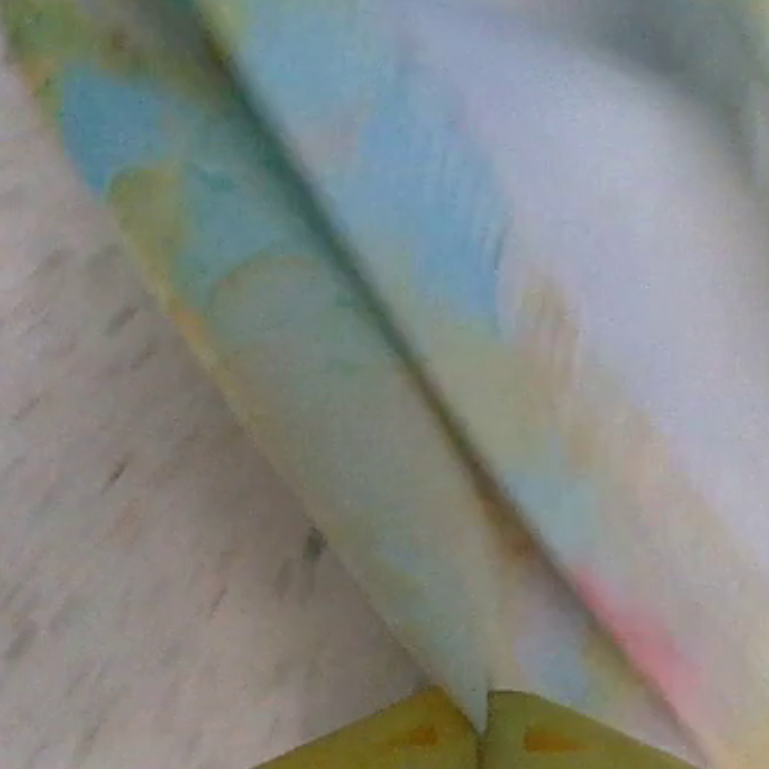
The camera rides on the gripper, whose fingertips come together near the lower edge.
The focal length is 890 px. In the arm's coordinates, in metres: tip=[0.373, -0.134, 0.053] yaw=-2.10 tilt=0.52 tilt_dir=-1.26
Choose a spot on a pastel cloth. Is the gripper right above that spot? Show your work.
Pastel cloth: at (529, 186)
Where the gripper would land: (393, 637)
Error right in the image ~ 0.024 m
Error up in the image ~ 0.065 m
Image right, in the arm's axes = (cos(yaw), sin(yaw)) = (cos(-2.10), sin(-2.10)) = (-0.505, -0.863)
Image up, in the arm's axes = (-sin(yaw), cos(yaw)) = (0.863, -0.505)
Move = error right * image right + error up * image up = 0.024 * (-0.505, -0.863) + 0.065 * (0.863, -0.505) = (0.044, -0.054) m
New position = tip + move = (0.373, -0.134) + (0.044, -0.054) = (0.417, -0.188) m
Distance to move = sqrt(0.044**2 + (-0.054)**2) = 0.070 m
Lined up (within 0.02 m)? 0.070 >= 0.02, so no
